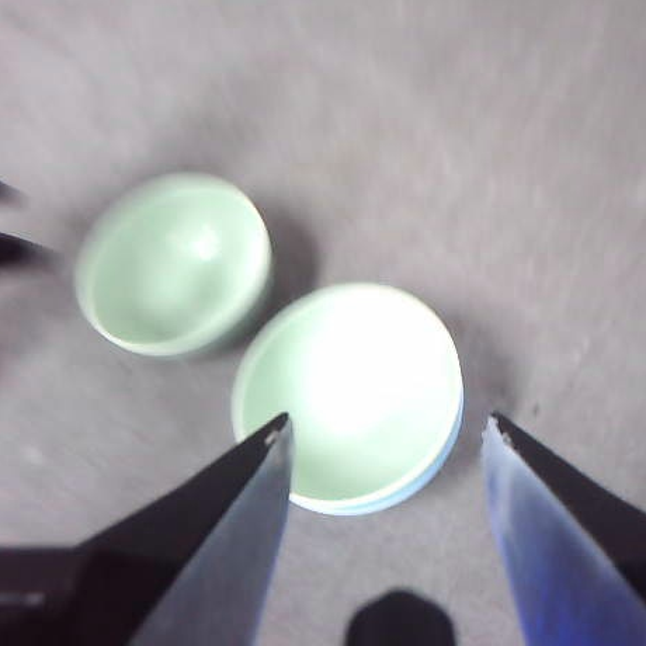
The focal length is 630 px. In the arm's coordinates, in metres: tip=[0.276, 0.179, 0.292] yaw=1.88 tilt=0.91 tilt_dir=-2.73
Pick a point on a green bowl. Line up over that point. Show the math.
Green bowl: pixel (174, 260)
Going straight down, the gripper lands at: (443, 593)
Gap right in the picture ≈ -0.197 m
Gap up in the picture ≈ 0.233 m
Picture right, in the arm's axes = (cos(yaw), sin(yaw)) = (cos(1.88), sin(1.88)) = (-0.304, 0.953)
Picture up, in the arm's axes = (-sin(yaw), cos(yaw)) = (-0.953, -0.304)
Move = gap right · picture right + gap up · picture up = -0.197 · (-0.304, 0.953) + 0.233 · (-0.953, -0.304) = (-0.162, -0.259) m
Target = tip + move = (0.276, 0.179) + (-0.162, -0.259) = (0.114, -0.080) m
Length of the move = √((-0.162)² + (-0.259)²) = 0.305 m
Lined up before moving (within 0.02 m)? 0.305 ≥ 0.02, so no
